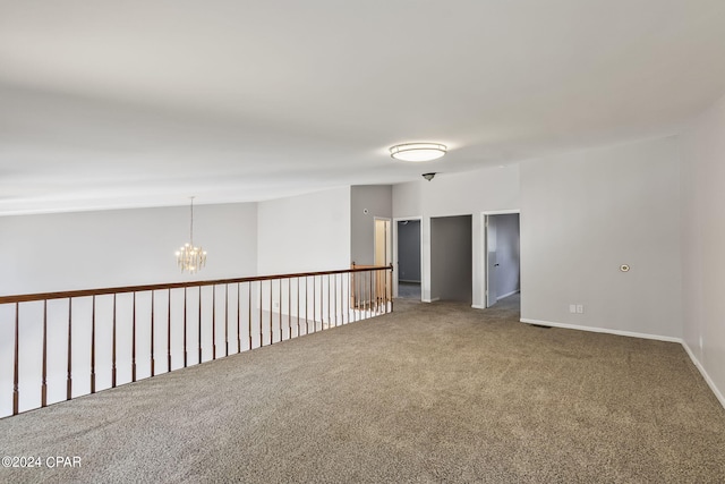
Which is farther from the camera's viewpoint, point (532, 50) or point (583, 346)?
point (583, 346)

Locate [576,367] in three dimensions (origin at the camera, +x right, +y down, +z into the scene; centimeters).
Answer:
(214, 126, 374)

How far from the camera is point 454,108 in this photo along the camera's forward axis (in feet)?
10.2

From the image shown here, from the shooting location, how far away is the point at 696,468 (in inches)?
82.2

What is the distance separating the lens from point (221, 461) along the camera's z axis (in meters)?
2.17

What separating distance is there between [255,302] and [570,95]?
843 centimetres

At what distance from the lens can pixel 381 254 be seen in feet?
29.3

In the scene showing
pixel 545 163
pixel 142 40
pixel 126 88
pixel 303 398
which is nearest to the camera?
pixel 142 40

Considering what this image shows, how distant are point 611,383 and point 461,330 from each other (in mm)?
2174

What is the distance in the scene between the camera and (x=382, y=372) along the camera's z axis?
12.0ft

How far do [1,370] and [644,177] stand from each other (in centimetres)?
1167

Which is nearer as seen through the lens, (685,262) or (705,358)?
(705,358)

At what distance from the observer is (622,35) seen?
203 centimetres

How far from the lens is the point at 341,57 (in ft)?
7.14

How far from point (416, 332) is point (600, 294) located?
2.59 metres

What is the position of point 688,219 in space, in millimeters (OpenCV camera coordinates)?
(3583, -249, 4098)

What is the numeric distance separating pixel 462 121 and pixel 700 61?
64.8 inches

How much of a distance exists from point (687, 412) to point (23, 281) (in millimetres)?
10347

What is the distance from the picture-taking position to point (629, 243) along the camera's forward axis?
4883mm

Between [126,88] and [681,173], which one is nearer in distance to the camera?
[126,88]

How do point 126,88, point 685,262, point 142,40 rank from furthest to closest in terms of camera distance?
point 685,262
point 126,88
point 142,40

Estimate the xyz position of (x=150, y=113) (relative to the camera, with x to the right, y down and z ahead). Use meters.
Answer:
(-1.65, -0.99, 2.89)

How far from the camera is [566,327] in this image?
541 cm
